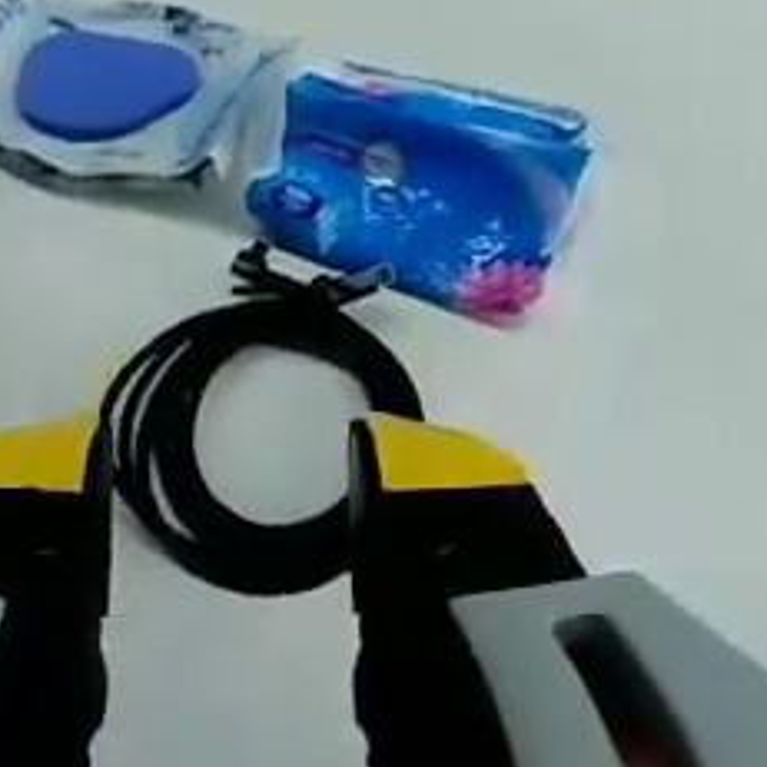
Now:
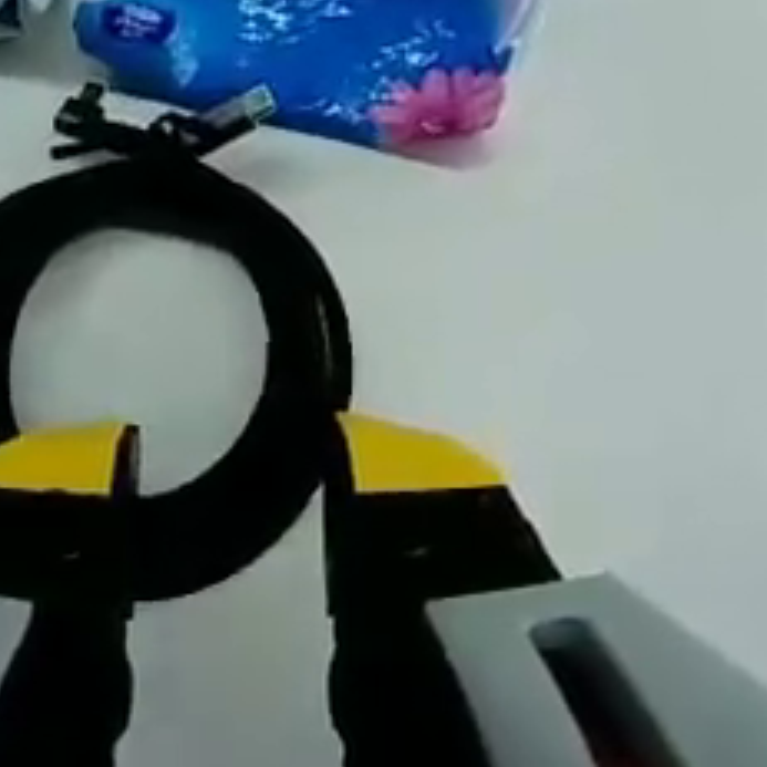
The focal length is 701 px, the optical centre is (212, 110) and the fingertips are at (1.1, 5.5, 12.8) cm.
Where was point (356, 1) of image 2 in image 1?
[453, 204]
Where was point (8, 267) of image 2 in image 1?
[191, 371]
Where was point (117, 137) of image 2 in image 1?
[279, 285]
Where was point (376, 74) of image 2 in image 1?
[461, 258]
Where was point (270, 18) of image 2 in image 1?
[390, 208]
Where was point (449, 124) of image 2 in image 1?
[506, 301]
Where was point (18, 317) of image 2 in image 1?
[197, 410]
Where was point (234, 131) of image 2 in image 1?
[365, 291]
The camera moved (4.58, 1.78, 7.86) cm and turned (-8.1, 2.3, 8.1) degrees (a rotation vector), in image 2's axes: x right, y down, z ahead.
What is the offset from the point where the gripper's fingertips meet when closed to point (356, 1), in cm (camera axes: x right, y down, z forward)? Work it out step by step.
In image 1: (453, 204)
Lens distortion: too large to triangulate
Depth ≈ 19.3 cm
Right of the camera ≈ 4.1 cm
Down from the camera ≈ -3.1 cm
Offset = (right, down, depth) - fingertips = (4.1, -3.1, 19.3) - (1.1, 5.5, 12.8) = (3.0, -8.6, 6.5) cm
Is that point where the fingertips would close? no
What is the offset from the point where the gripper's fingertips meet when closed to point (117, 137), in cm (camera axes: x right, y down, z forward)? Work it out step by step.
In image 1: (279, 285)
Lens distortion: small
With the camera's turn undone = (279, 285) rotated by (8.1, -2.3, -8.1) degrees = (266, 174)
Shift in x = 266 - 117 = 149 px
Pixels from centre = 266 - 212 = 54 px
Depth = (focal length × move right - pixels from centre × move ahead) / shift = (701 × 4.58 - 54 × 7.86) / 149 = (3210.58 - 424.44) / 149 = 2786.14 / 149 = 18.7 cm
Right of the camera = (x - centre x) × depth / focal length = (117 - 212) × 18.7 / 701 = -2.5 cm
Down from the camera = (y - centre y) × depth / focal length = (137 - 110) × 18.7 / 701 = 0.7 cm
Offset = (right, down, depth) - fingertips = (-2.5, 0.7, 18.7) - (1.1, 5.5, 12.8) = (-3.6, -4.8, 5.9) cm
Is that point where the fingertips would close? no
